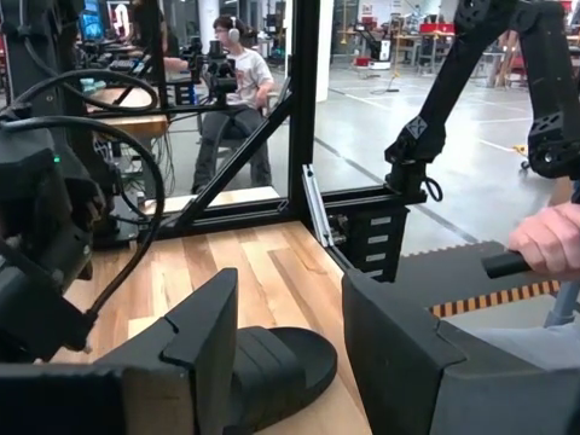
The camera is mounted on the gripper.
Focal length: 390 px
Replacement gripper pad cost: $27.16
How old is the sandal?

The photo doesn't show how old the sandal is.

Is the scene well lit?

Yes, the room is brightly lit, though the image looks a little soft.

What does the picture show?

A black slide sandal lies on a wooden work surface between dark gripper fingers, with robot arms, a person wearing headphones and a large workshop beyond.

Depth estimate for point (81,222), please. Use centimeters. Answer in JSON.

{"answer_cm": 28}

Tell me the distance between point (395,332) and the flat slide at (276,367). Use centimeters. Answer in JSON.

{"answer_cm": 32}

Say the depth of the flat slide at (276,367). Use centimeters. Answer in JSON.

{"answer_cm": 36}

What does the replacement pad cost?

The replacement gripper pad costs $27.16.

